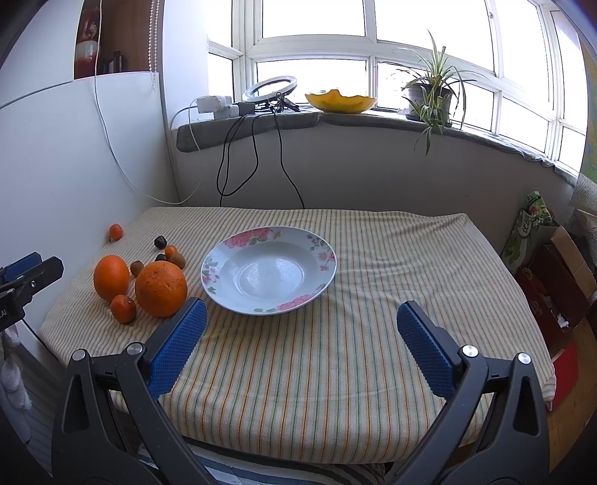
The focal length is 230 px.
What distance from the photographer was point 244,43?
0.951 meters

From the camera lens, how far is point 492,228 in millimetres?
587

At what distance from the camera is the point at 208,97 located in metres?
0.541

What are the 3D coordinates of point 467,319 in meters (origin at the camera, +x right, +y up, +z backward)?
(0.215, -0.108, -0.222)

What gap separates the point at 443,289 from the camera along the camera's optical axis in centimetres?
27.4

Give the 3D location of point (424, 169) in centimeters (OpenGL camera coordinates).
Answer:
(33.2, 17.8, -53.3)

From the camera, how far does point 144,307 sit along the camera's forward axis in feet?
0.743

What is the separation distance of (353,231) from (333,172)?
0.229m

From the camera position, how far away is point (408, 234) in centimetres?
39.1

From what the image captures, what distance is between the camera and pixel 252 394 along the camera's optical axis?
0.175 metres

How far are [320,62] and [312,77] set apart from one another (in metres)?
0.103

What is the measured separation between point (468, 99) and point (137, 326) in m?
1.735

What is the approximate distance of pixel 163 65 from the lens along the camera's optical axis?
457 mm

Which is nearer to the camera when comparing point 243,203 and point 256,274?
point 256,274

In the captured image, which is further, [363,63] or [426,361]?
[363,63]

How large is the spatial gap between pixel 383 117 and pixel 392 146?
0.078 meters

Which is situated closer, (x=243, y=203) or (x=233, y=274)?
(x=233, y=274)

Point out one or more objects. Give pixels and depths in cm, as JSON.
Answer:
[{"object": "tabletop", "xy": [372, 354], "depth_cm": 20.6}, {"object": "glossy floral plate", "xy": [320, 261], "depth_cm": 30.8}]
